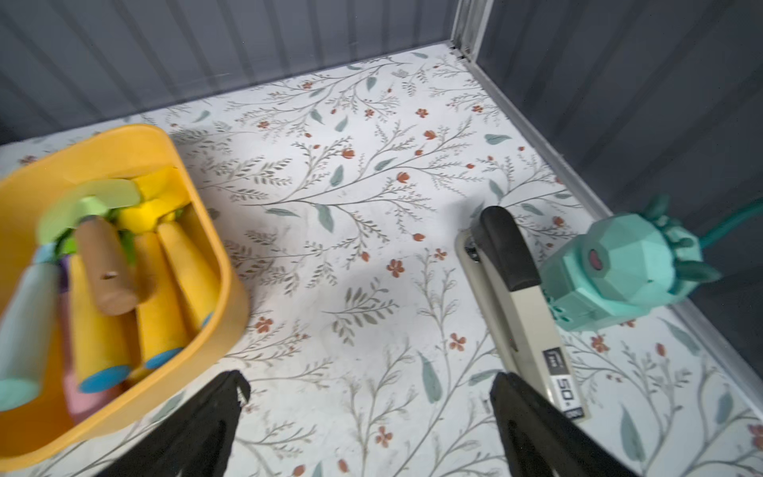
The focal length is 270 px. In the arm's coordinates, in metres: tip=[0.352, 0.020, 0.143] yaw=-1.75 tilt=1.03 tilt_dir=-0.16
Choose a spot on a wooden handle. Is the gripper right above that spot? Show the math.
Wooden handle: at (99, 247)
Spot straight below the gripper: (376, 403)
Error right in the picture ≈ -0.195 m
Error up in the picture ≈ 0.085 m
Picture right, in the arm's axes = (cos(yaw), sin(yaw)) = (cos(-1.75), sin(-1.75)) = (-0.178, -0.984)
Picture up, in the arm's axes = (-sin(yaw), cos(yaw)) = (0.984, -0.178)
Move = error right × picture right + error up × picture up = -0.195 × (-0.178, -0.984) + 0.085 × (0.984, -0.178) = (0.118, 0.177) m
Goal = tip + move = (0.352, 0.020) + (0.118, 0.177) = (0.470, 0.197) m
Distance to move = √(0.118² + 0.177²) = 0.213 m
Lined up (within 0.02 m)? 0.213 ≥ 0.02, so no
